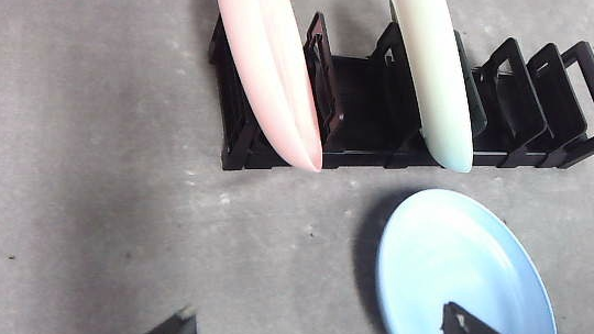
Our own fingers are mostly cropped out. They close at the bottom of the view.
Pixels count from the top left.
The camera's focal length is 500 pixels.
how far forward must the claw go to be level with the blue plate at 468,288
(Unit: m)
0.298

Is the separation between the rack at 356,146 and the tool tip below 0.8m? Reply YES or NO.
YES.

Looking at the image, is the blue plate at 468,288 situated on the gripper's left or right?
right

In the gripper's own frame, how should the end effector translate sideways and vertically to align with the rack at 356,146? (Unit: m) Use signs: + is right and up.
[0.032, -0.042]

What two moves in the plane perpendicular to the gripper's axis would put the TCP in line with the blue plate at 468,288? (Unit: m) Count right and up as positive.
[0.134, -0.166]

